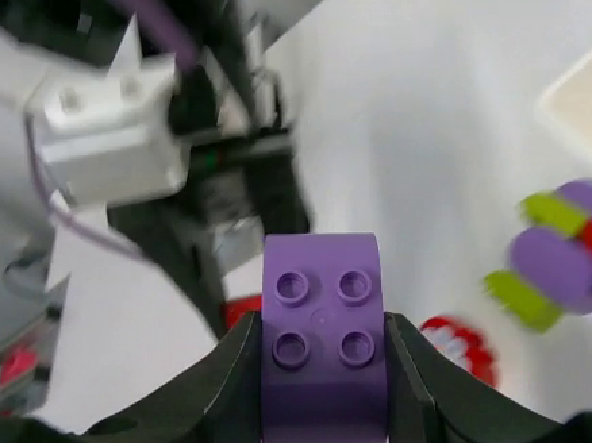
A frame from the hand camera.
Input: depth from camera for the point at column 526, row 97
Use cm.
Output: about 43.0 cm
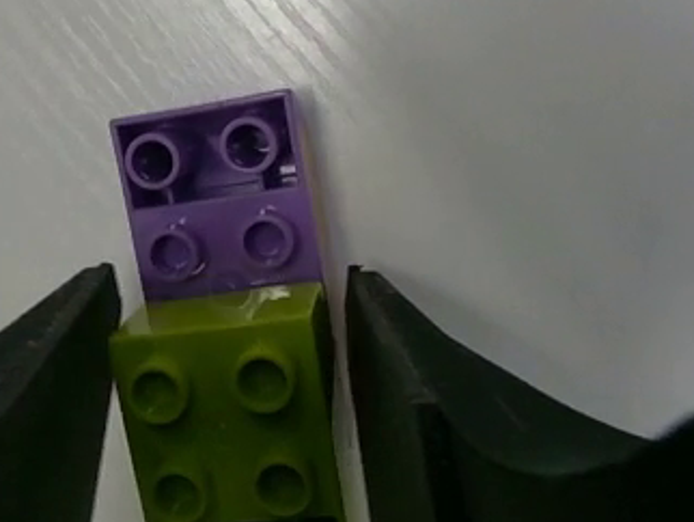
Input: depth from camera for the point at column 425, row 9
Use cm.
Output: about 14.7 cm
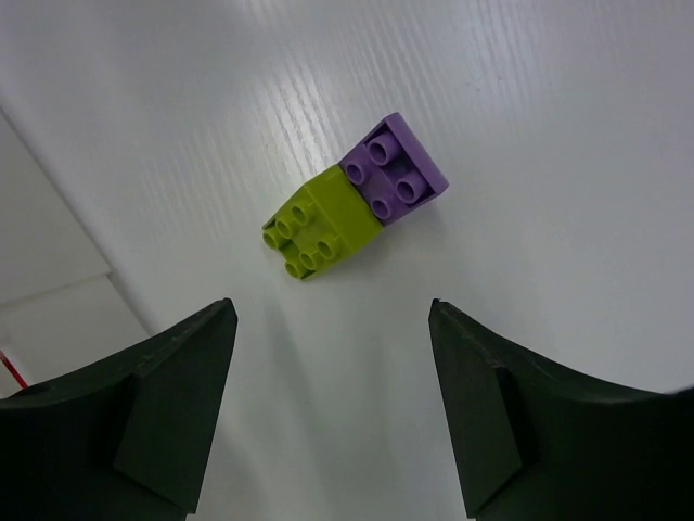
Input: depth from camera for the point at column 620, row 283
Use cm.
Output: about 19.9 cm
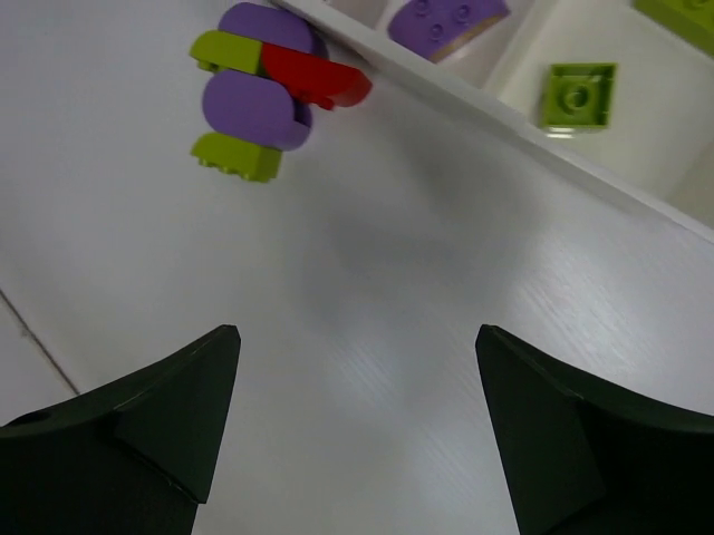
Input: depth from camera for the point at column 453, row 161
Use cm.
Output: about 26.8 cm
